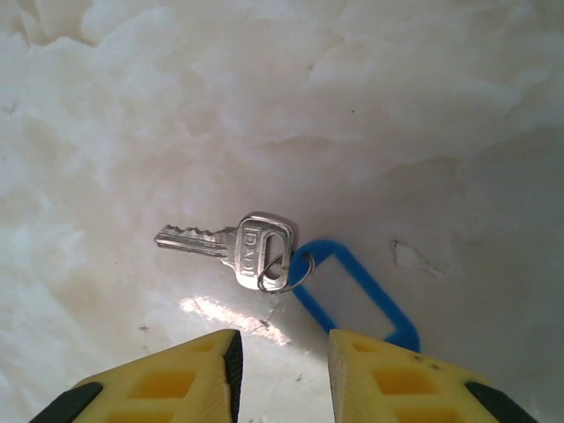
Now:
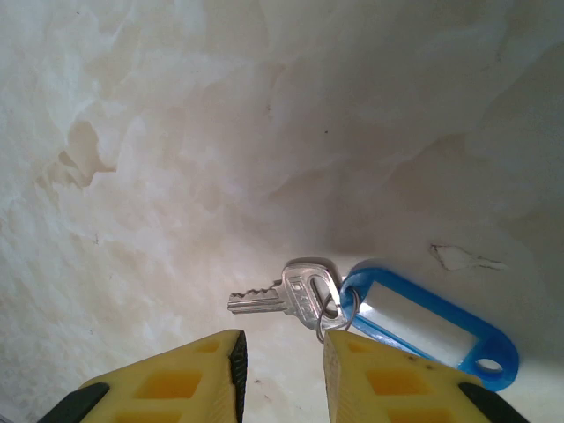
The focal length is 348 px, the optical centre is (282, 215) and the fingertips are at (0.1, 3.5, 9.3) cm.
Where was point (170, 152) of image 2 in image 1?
[179, 59]
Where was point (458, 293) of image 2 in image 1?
[396, 287]
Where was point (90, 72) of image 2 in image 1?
out of view
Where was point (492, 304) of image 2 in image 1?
[418, 304]
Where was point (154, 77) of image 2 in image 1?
out of view
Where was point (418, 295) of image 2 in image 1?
[362, 280]
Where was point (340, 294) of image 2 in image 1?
[293, 259]
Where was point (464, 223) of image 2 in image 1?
[428, 230]
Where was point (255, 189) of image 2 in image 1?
[255, 132]
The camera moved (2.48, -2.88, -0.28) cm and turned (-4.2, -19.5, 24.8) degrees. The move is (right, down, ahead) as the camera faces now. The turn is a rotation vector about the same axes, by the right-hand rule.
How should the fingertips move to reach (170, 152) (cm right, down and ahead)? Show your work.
Same point in image 1: (179, 59)
Lens distortion: small
Without the rotation = (179, 59) rotated by (4.2, 19.5, -24.8) degrees = (237, 72)
Disparity in y = 72 − 152 = -80 px
Pixels from centre = 72 − 215 = -143 px
Depth = (focal length × move down − pixels from centre × move ahead) ÷ disparity = (348 × (-2.88) − (-143) × (-0.28)) ÷ (-80) = (-1002.24 − 40.04) ÷ (-80) = -1042.28 ÷ (-80) = 13.0 cm
Right of the camera = (x − centre x) × depth ÷ focal length = (170 − 282) × 13.0 ÷ 348 = -4.2 cm
Down from the camera = (y − centre y) × depth ÷ focal length = (152 − 215) × 13.0 ÷ 348 = -2.4 cm
Offset = (right, down, depth) − fingertips = (-4.2, -2.4, 13.0) − (0.1, 3.5, 9.3) = (-4.3, -5.9, 3.7) cm
Between the fingers? no
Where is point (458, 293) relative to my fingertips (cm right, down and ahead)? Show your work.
Same point in image 1: (396, 287)
Lens distortion: small
Without the rotation = (396, 287) rotated by (4.2, 19.5, -24.8) degrees = (565, 180)
Disparity in y = 180 − 293 = -113 px
Pixels from centre = 180 − 215 = -35 px
Depth = (focal length × move down − pixels from centre × move ahead) ÷ disparity = (348 × (-2.88) − (-35) × (-0.28)) ÷ (-113) = (-1002.24 − 9.8) ÷ (-113) = -1012.04 ÷ (-113) = 9.0 cm
Right of the camera = (x − centre x) × depth ÷ focal length = (458 − 282) × 9.0 ÷ 348 = 4.6 cm
Down from the camera = (y − centre y) × depth ÷ focal length = (293 − 215) × 9.0 ÷ 348 = 2.0 cm
Offset = (right, down, depth) − fingertips = (4.6, 2.0, 9.0) − (0.1, 3.5, 9.3) = (4.5, -1.5, -0.3) cm
Between the fingers? maybe
